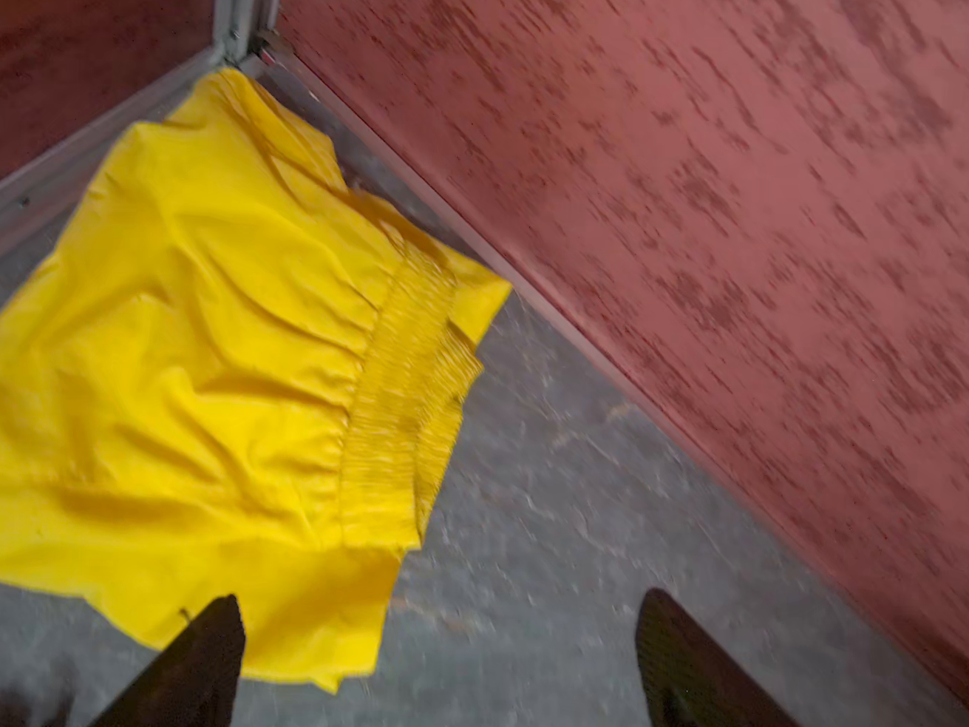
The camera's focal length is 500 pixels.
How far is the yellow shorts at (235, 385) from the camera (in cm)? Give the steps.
Real size ≈ 26.1 cm
Edge pixels: (26, 283), (439, 486)
Size in pixels = √((439 - 26)² + (486 - 283)²) = 460 px
Depth = focal length · real size / size in pixels = 500 · 26.1 / 460 = 28.4 cm
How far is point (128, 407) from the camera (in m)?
0.28
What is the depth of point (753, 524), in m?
0.52
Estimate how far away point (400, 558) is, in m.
0.32
